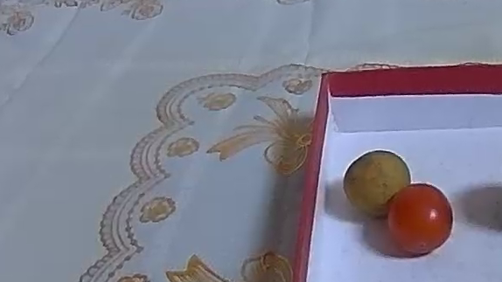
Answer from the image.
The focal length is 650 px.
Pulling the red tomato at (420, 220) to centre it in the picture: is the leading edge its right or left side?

left

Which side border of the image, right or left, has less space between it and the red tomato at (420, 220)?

right

